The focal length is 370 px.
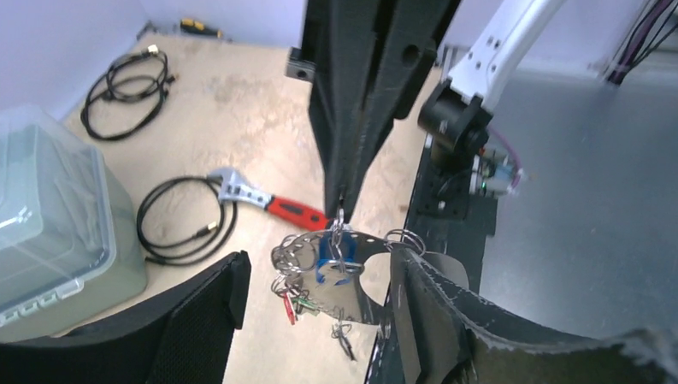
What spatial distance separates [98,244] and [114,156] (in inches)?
11.91

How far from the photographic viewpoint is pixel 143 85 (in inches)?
30.32

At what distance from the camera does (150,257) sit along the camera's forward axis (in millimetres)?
545

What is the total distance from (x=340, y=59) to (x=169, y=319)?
124 millimetres

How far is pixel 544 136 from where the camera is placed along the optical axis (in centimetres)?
59.8

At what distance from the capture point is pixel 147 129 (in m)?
0.704

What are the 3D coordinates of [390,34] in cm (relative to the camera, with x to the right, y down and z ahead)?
(2.2, -6.8, 15.8)

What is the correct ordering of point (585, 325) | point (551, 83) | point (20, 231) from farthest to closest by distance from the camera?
point (551, 83), point (585, 325), point (20, 231)

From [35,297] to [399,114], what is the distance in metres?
0.451

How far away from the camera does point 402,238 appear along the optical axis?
52.8 centimetres

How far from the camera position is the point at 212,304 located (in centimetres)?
10.7

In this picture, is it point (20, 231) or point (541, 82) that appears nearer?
point (20, 231)

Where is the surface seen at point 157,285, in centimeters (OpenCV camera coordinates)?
(-25.9, 13.3, 52.5)

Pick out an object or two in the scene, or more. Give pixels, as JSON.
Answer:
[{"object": "keyring", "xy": [358, 238]}]

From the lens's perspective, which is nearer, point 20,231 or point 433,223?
point 20,231

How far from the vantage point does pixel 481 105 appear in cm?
45.0

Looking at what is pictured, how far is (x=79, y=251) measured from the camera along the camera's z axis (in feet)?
1.329

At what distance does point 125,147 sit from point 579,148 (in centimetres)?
78.7
